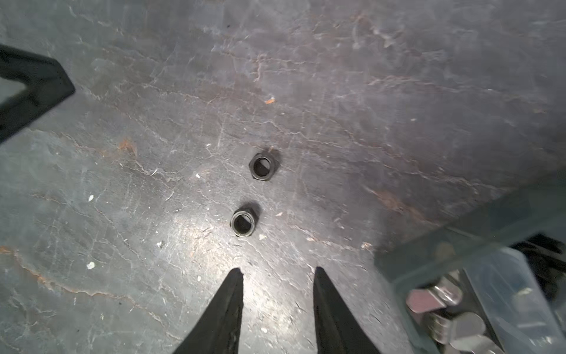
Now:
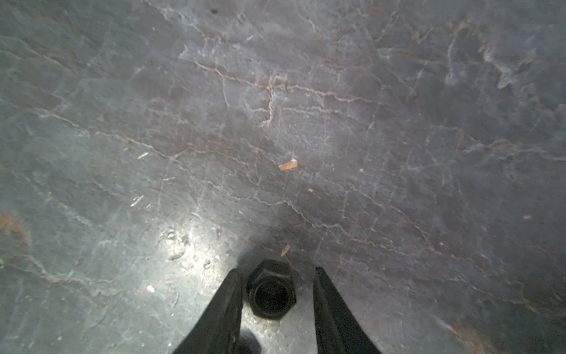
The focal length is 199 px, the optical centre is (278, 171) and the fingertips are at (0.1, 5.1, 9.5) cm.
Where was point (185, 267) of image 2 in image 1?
[216, 162]
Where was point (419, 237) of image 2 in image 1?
[348, 136]
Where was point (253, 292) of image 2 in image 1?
[251, 165]
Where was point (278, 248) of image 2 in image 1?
[266, 147]
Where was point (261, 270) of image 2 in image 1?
[256, 155]
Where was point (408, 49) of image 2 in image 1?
[331, 32]
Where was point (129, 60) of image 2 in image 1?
[187, 55]
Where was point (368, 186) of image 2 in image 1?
[315, 108]
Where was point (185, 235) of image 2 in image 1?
[215, 144]
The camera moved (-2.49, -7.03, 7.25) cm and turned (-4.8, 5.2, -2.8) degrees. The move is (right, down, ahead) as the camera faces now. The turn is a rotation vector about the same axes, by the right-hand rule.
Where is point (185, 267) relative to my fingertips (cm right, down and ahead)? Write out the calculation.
Same point in image 1: (216, 162)
Lens distortion: small
Without the rotation = (216, 162) rotated by (4.8, -5.2, 2.8) degrees = (196, 141)
Disparity in y = 141 − 267 = -126 px
Pixels from centre = 141 − 171 = -30 px
Depth = (focal length × move down − pixels from centre × move ahead) ÷ disparity = (199 × (-7.03) − (-30) × 7.25) ÷ (-126) = (-1398.97 − (-217.5)) ÷ (-126) = -1181.47 ÷ (-126) = 9.4 cm
Right of the camera ≈ -4.4 cm
Down from the camera ≈ 4.2 cm
Offset = (right, down, depth) − fingertips = (-4.4, 4.2, 9.4) − (0.1, 5.1, 9.5) = (-4.5, -0.9, -0.1) cm
Between the fingers? maybe
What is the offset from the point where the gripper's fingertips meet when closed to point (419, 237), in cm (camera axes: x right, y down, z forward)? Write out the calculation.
Same point in image 1: (348, 136)
Lens distortion: small
Without the rotation = (348, 136) rotated by (4.8, -5.2, 2.8) degrees = (331, 123)
Disparity in y = 123 − 237 = -114 px
Pixels from centre = 123 − 171 = -48 px
Depth = (focal length × move down − pixels from centre × move ahead) ÷ disparity = (199 × (-7.03) − (-48) × 7.25) ÷ (-114) = (-1398.97 − (-348)) ÷ (-114) = -1050.97 ÷ (-114) = 9.2 cm
Right of the camera ≈ 6.6 cm
Down from the camera ≈ 2.9 cm
Offset = (right, down, depth) − fingertips = (6.6, 2.9, 9.2) − (0.1, 5.1, 9.5) = (6.5, -2.2, -0.3) cm
Between the fingers? no
